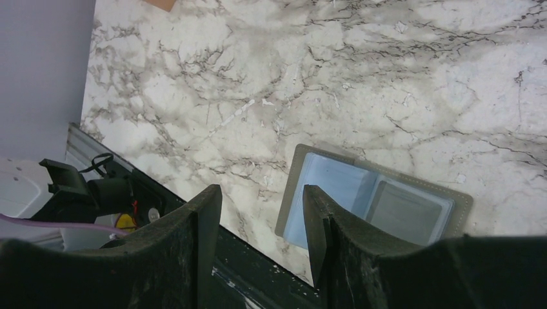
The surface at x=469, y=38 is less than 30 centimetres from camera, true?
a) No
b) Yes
b
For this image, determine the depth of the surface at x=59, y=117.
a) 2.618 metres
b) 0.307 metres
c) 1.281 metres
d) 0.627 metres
d
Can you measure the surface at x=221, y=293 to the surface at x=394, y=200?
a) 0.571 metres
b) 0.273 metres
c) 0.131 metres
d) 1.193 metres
b
